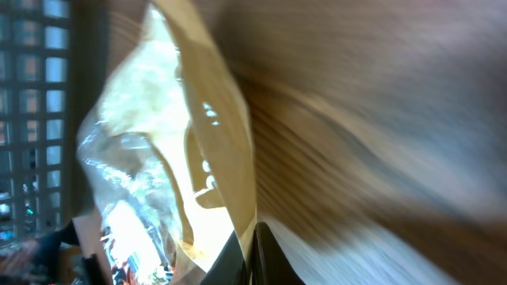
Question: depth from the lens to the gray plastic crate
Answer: Roughly 25 centimeters.

